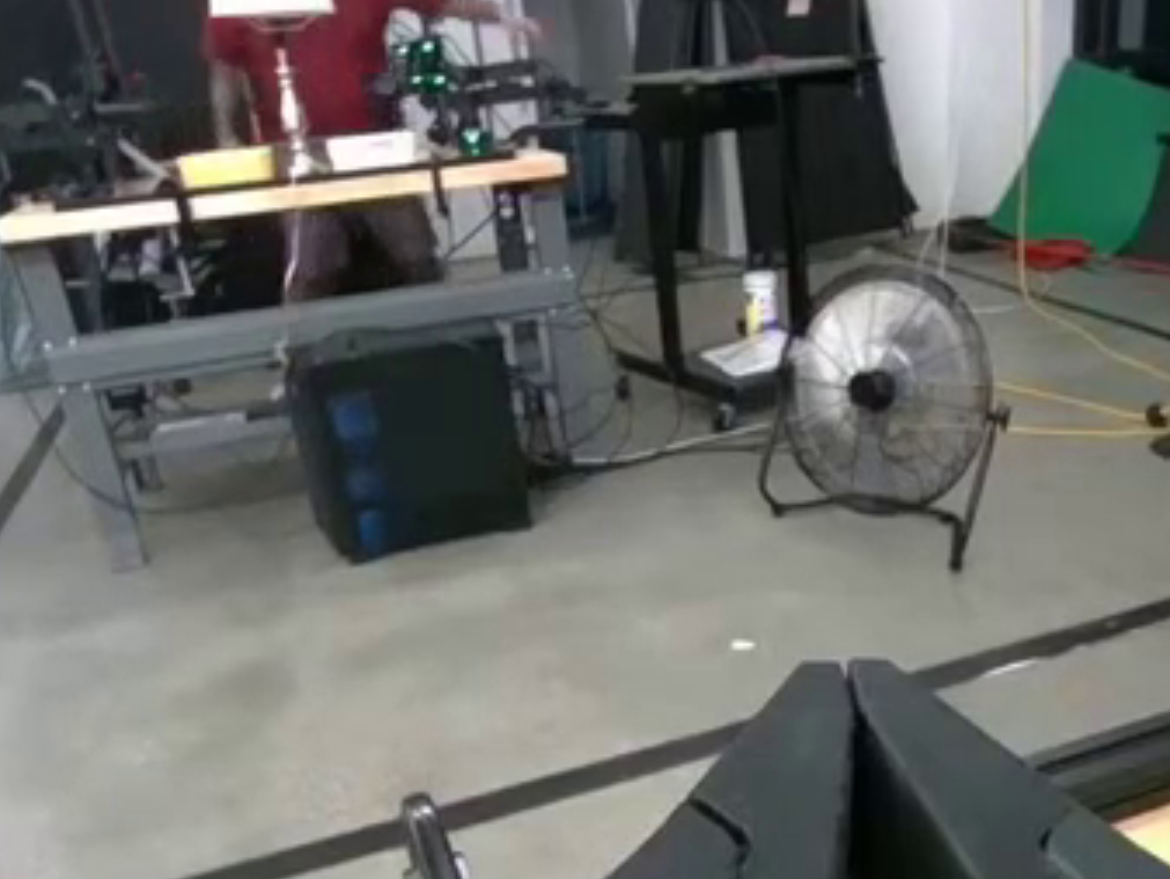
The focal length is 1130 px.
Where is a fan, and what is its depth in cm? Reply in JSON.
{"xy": [887, 415], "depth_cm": 232.8}
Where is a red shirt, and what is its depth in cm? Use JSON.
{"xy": [341, 71], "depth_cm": 284.5}
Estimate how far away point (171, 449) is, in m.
2.77
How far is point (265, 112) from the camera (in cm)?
268.7
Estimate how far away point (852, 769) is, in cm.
8.3
